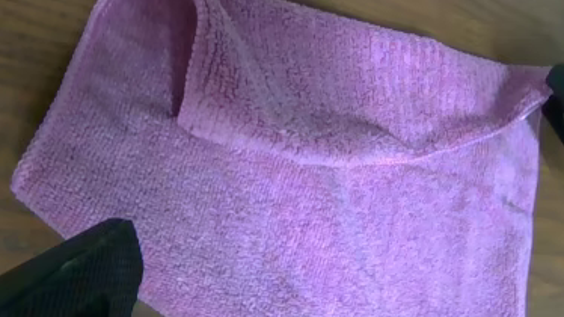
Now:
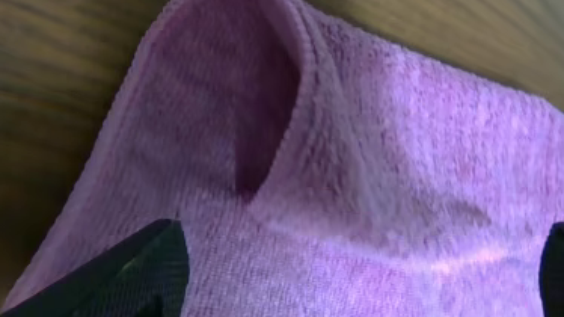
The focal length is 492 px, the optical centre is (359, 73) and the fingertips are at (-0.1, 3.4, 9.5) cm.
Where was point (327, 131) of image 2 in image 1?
[219, 58]
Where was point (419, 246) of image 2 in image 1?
[311, 144]
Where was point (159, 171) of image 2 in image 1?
[110, 100]
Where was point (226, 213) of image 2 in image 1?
[164, 128]
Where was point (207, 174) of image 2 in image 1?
[149, 103]
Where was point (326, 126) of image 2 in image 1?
[218, 54]
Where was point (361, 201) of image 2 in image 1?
[253, 107]
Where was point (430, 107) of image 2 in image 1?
[329, 50]
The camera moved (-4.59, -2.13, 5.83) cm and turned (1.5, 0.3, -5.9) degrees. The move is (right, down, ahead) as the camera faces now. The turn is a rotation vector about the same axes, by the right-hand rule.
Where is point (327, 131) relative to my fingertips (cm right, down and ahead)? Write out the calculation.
Same point in image 1: (219, 58)
Lens distortion: small
Without the rotation = (219, 58) rotated by (-1.5, -0.3, 5.9) degrees = (218, 56)
Parallax in x = 218 - 327 = -109 px
Pixels from centre = 218 - 359 = -141 px
Depth = (focal length × move right - pixels from centre × move ahead) / parallax = (492 × (-4.59) - (-141) × 5.83) / (-109) = (-2258.28 - (-822.03)) / (-109) = -1436.25 / (-109) = 13.2 cm
Right of the camera = (x - centre x) × depth / focal length = (327 - 359) × 13.2 / 492 = -0.9 cm
Down from the camera = (y - centre y) × depth / focal length = (131 - 73) × 13.2 / 492 = 1.6 cm
Offset = (right, down, depth) - fingertips = (-0.9, 1.6, 13.2) - (-0.1, 3.4, 9.5) = (-0.8, -1.8, 3.7) cm
Is that point where the fingertips would close? no
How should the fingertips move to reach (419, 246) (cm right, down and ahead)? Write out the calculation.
Same point in image 1: (311, 144)
Lens distortion: small
Without the rotation = (311, 144) rotated by (-1.5, -0.3, 5.9) degrees = (300, 152)
Parallax in x = 300 - 419 = -119 px
Pixels from centre = 300 - 359 = -59 px
Depth = (focal length × move right - pixels from centre × move ahead) / parallax = (492 × (-4.59) - (-59) × 5.83) / (-119) = (-2258.28 - (-343.97)) / (-119) = -1914.31 / (-119) = 16.1 cm
Right of the camera = (x - centre x) × depth / focal length = (419 - 359) × 16.1 / 492 = 2.0 cm
Down from the camera = (y - centre y) × depth / focal length = (246 - 73) × 16.1 / 492 = 5.7 cm
Offset = (right, down, depth) - fingertips = (2.0, 5.7, 16.1) - (-0.1, 3.4, 9.5) = (2.1, 2.3, 6.6) cm
Is that point where the fingertips would close? no
